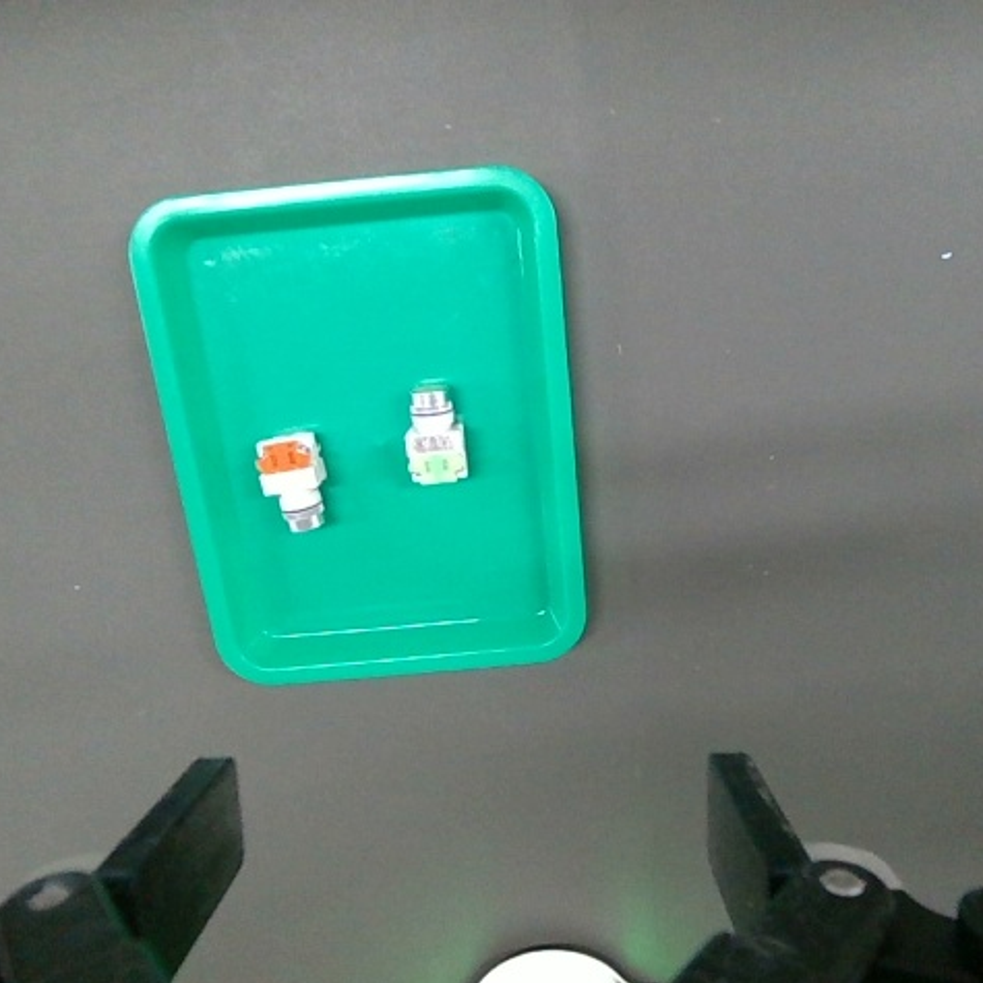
Prompt: Is the green tray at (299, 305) still farther away than 30cm along the line the tool tip is pointing?
[A] Yes
[B] No
Response: [A]

Prompt: Should the end effector go left or right so it's aligned with the green tray?
[A] right
[B] left
Response: [B]

Prompt: up/down in my cam frame to face the green tray
[A] down
[B] up
Response: [B]

